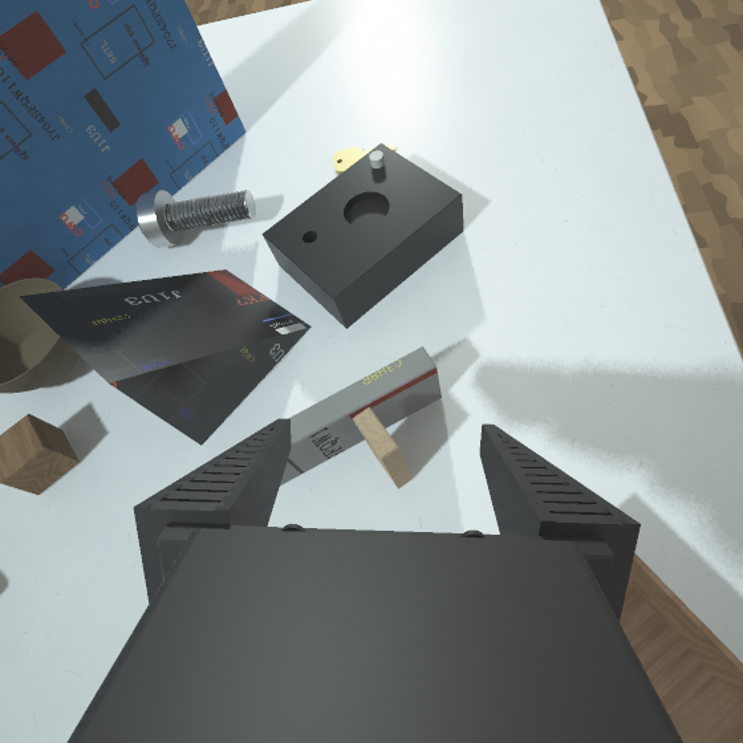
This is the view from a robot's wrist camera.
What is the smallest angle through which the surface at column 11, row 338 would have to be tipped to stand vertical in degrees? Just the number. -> 35
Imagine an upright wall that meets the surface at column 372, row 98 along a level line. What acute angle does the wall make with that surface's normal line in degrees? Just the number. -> 0
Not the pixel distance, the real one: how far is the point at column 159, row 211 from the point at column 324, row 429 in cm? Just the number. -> 21
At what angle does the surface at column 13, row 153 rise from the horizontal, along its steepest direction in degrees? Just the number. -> 90
